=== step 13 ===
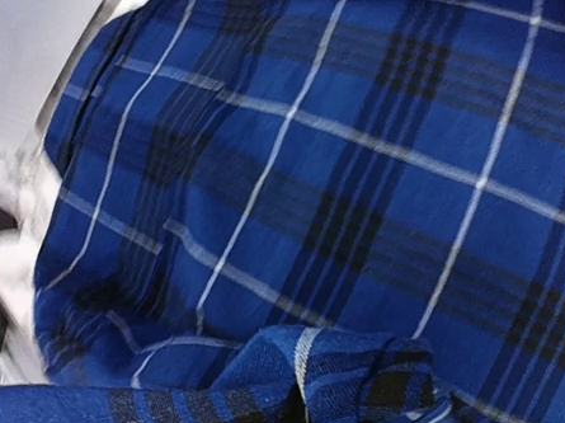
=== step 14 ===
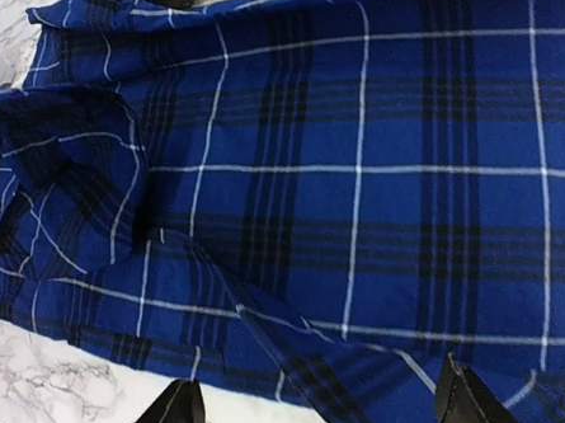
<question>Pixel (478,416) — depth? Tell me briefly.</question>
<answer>In camera coordinates, pixel (478,416) has a depth of 0.070 m.</answer>
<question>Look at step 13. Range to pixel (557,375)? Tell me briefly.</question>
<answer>Measured from the camera, pixel (557,375) is 0.181 m away.</answer>
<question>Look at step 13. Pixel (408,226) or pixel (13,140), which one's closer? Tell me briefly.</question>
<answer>In the comparison between pixel (13,140) and pixel (408,226), the closer to the camera is pixel (408,226).</answer>
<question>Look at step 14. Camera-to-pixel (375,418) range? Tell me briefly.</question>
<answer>The estimated depth of pixel (375,418) from the camera is 0.179 m.</answer>
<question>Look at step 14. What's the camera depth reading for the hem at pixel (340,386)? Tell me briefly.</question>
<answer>Along the camera's viewing axis, the hem at pixel (340,386) is 0.191 m out.</answer>
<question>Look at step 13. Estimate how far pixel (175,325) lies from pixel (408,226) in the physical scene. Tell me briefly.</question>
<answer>distance from pixel (408,226) to pixel (175,325) is roughly 0.163 m</answer>
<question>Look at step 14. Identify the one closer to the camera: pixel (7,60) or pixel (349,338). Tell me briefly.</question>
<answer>Comparing pixel (7,60) with pixel (349,338), the nearer to the camera is pixel (349,338).</answer>
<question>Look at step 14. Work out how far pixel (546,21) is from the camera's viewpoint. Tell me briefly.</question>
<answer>From where the picture was taken, pixel (546,21) is about 0.245 m away.</answer>
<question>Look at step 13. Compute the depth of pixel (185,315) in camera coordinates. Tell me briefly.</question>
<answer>Pixel (185,315) is at a depth of 0.277 m.</answer>
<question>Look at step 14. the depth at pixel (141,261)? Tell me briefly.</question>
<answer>Relative to the camera, pixel (141,261) sits at a depth of 0.339 m.</answer>
